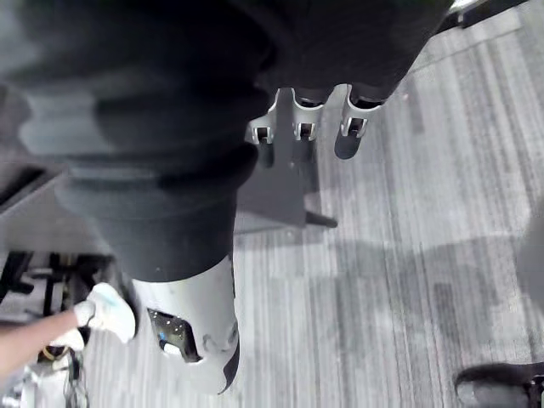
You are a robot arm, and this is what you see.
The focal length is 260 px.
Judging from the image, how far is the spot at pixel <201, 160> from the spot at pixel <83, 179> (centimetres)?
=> 2.4cm
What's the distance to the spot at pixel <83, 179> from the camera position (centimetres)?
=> 5.3cm
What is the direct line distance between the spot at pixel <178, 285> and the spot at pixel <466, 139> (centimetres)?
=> 75.4cm
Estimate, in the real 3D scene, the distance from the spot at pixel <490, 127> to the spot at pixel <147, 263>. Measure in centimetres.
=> 77.7cm
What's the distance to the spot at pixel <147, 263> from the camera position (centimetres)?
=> 6.1cm
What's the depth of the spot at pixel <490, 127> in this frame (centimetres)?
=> 57.9cm
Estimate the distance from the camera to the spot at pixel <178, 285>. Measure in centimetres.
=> 6.4cm
